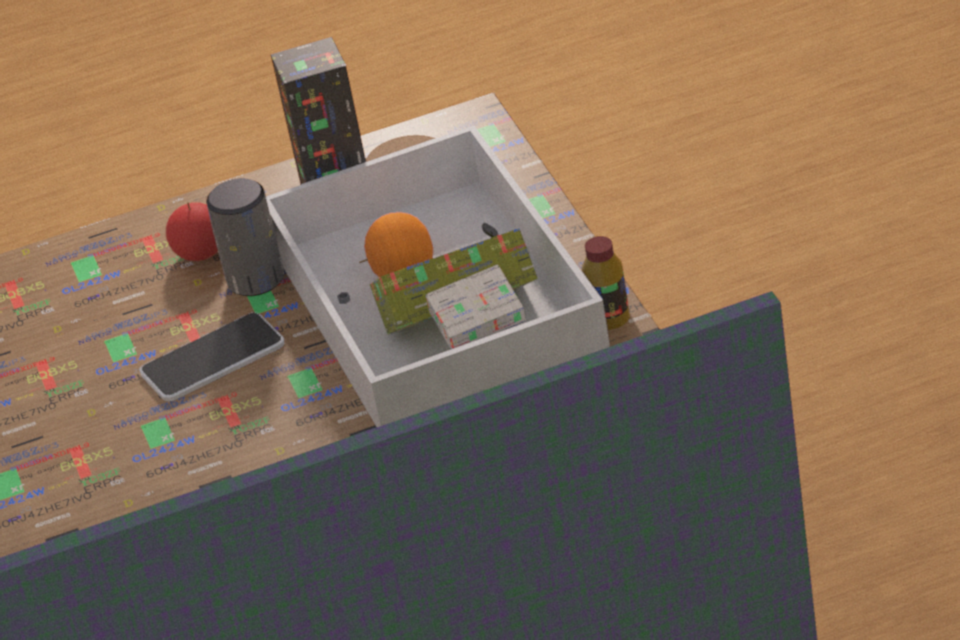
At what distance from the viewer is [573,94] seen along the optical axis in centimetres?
479.4

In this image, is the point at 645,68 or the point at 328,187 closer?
the point at 328,187

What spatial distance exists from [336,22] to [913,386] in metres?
1.447

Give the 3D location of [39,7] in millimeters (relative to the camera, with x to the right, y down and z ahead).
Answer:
(-797, -565, 5274)

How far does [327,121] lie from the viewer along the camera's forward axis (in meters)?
3.288

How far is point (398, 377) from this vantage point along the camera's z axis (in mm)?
3007

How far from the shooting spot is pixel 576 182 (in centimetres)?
459.7

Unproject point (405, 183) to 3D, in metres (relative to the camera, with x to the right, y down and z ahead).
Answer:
(-0.085, -0.156, 3.342)

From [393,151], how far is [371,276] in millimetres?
241

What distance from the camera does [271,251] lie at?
3250mm

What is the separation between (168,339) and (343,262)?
0.218 m

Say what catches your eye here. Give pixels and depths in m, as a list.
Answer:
- box (444, 271): 3.112 m
- bottle (607, 280): 3.090 m

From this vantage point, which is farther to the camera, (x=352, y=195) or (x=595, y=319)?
(x=352, y=195)

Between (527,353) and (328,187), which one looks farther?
(328,187)

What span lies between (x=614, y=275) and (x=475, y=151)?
0.330 metres

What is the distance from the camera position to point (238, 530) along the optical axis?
2622 millimetres

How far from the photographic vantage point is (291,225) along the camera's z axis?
3317mm

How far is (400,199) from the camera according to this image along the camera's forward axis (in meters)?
3.352
